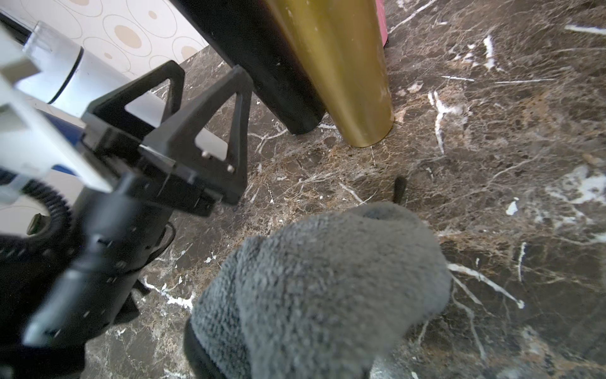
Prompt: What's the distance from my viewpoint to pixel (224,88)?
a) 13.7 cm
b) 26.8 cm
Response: a

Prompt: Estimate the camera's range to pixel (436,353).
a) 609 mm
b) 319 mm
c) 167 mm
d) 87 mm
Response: c

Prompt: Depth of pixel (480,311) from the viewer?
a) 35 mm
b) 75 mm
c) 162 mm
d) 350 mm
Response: c

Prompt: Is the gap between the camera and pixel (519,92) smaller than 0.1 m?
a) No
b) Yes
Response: a

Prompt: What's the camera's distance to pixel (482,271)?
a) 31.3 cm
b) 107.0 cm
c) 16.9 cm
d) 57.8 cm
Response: c

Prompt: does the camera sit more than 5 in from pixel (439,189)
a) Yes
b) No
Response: a

